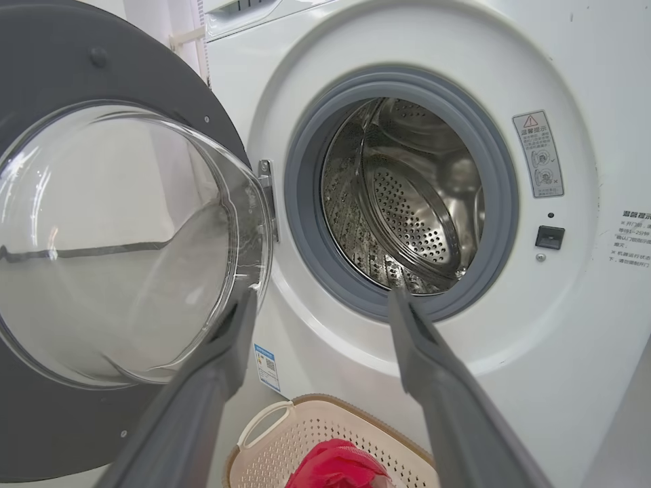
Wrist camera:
Operator: Find the real distance, not the image one, between the point at (x=386, y=216) and the blue energy label at (x=265, y=366). Tell me briefly.
Robot: Looks like 0.427 metres.
Operator: depth of the point at (x=316, y=464)
Tell me briefly.
Robot: Approximately 0.380 metres.
Operator: Please report the distance between the lens and the point at (x=641, y=430). Tell me briefly.
Robot: I'd say 0.618 metres.
